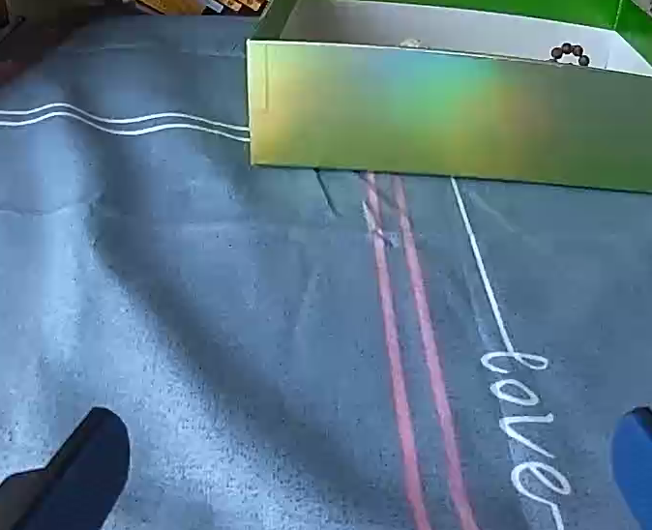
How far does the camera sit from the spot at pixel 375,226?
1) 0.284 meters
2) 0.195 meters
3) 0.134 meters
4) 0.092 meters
1
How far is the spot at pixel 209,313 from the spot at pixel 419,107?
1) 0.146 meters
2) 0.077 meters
1
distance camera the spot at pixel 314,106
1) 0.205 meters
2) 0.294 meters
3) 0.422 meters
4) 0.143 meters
2
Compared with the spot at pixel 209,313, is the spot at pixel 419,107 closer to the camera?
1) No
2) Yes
1
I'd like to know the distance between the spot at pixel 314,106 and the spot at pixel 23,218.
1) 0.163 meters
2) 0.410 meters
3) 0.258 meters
1
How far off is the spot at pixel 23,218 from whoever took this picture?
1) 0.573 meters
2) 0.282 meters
2
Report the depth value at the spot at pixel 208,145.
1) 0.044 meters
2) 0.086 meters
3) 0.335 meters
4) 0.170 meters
3
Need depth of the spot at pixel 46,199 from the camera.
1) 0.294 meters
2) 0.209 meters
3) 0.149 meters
1
